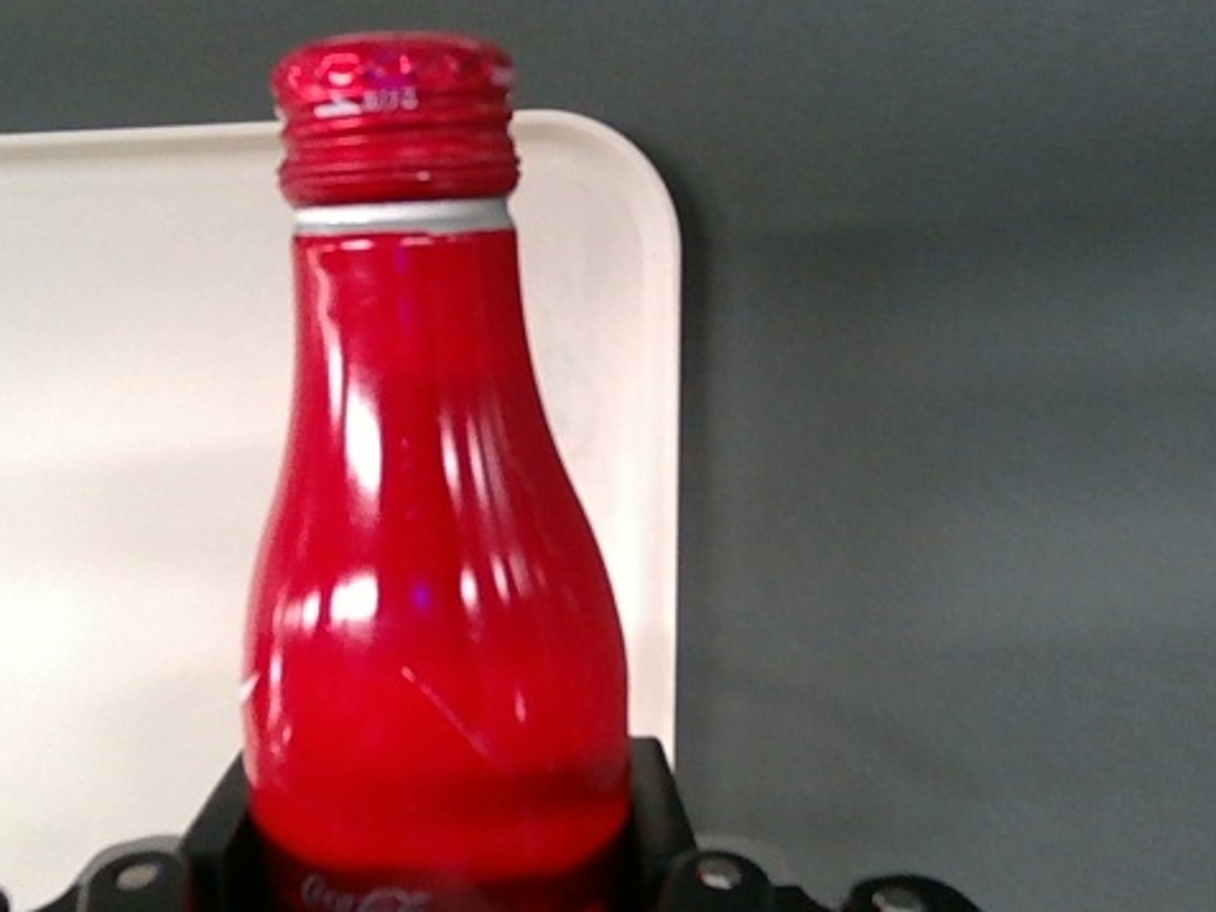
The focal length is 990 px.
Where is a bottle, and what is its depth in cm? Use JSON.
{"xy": [432, 663], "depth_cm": 11.0}
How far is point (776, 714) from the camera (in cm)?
25.1
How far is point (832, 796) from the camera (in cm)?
25.1
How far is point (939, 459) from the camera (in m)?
0.239
